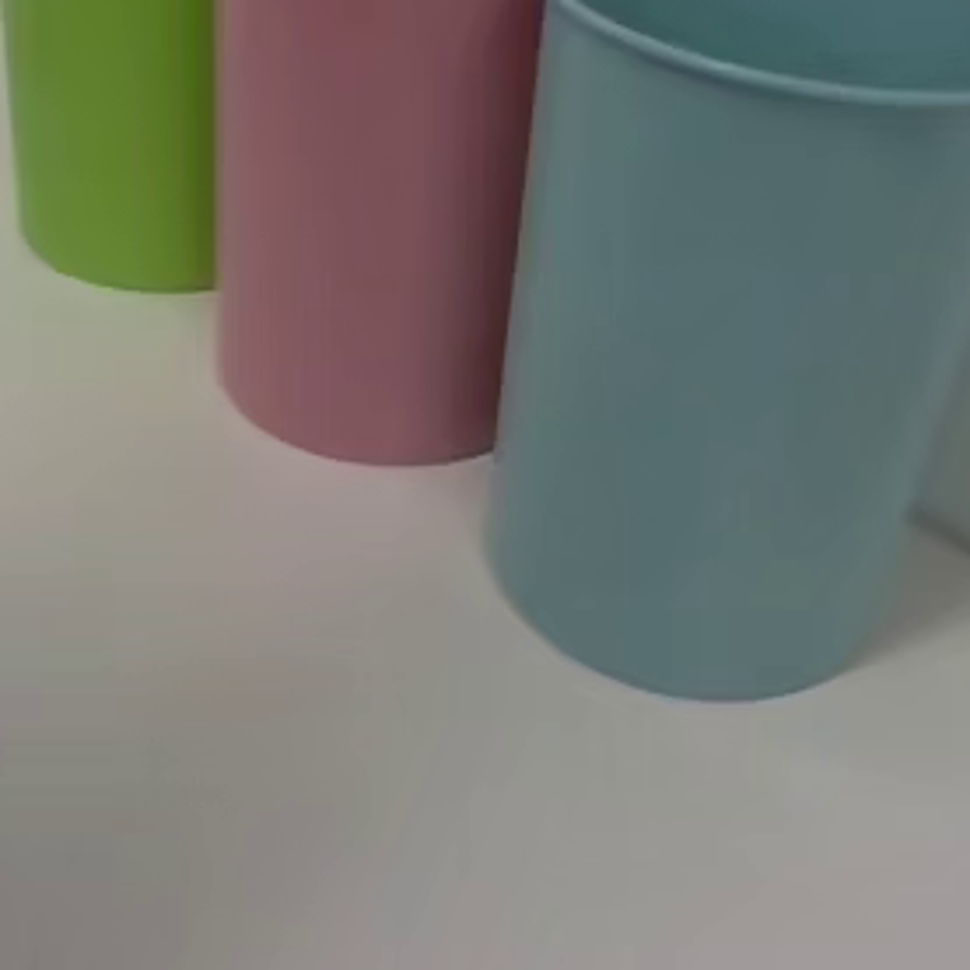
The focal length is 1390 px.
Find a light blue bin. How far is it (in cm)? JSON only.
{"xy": [751, 260], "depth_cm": 38.2}
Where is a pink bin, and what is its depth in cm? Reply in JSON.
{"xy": [379, 36], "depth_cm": 46.5}
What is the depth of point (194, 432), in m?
0.563
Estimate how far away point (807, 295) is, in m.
0.385
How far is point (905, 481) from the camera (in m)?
0.447
